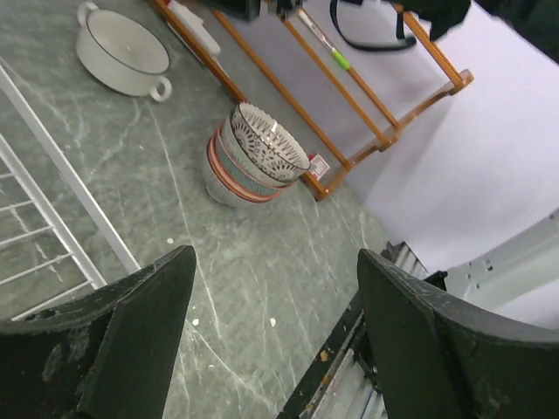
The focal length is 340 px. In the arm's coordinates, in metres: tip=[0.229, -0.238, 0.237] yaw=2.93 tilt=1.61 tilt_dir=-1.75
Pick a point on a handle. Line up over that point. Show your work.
Handle: pixel (168, 89)
Where the gripper would land: (110, 378)
Gap right in the image ≈ -0.058 m, after correcting for the viewing angle (in raw pixels, the point is right of the landing spot)
Gap up in the image ≈ 0.337 m
Image right, in the arm's axes = (cos(yaw), sin(yaw)) = (cos(2.93), sin(2.93)) = (-0.978, 0.210)
Image up, in the arm's axes = (-sin(yaw), cos(yaw)) = (-0.210, -0.978)
Move = gap right · image right + gap up · image up = -0.058 · (-0.978, 0.210) + 0.337 · (-0.210, -0.978) = (-0.014, -0.342) m
Goal = tip + move = (0.229, -0.238) + (-0.014, -0.342) = (0.215, -0.580) m
Length of the move = √((-0.014)² + (-0.342)²) = 0.342 m
Lined up already (within 0.02 m)? 0.342 ≥ 0.02, so no
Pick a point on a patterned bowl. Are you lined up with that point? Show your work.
Patterned bowl: pixel (271, 159)
Where the gripper would land: (110, 378)
Gap right in the image ≈ 0.059 m
Gap up in the image ≈ 0.206 m
Image right, in the arm's axes = (cos(yaw), sin(yaw)) = (cos(2.93), sin(2.93)) = (-0.978, 0.210)
Image up, in the arm's axes = (-sin(yaw), cos(yaw)) = (-0.210, -0.978)
Move = gap right · image right + gap up · image up = 0.059 · (-0.978, 0.210) + 0.206 · (-0.210, -0.978) = (-0.101, -0.189) m
Goal = tip + move = (0.229, -0.238) + (-0.101, -0.189) = (0.128, -0.427) m
Length of the move = √((-0.101)² + (-0.189)²) = 0.214 m
Lined up (within 0.02 m)? 0.214 ≥ 0.02, so no
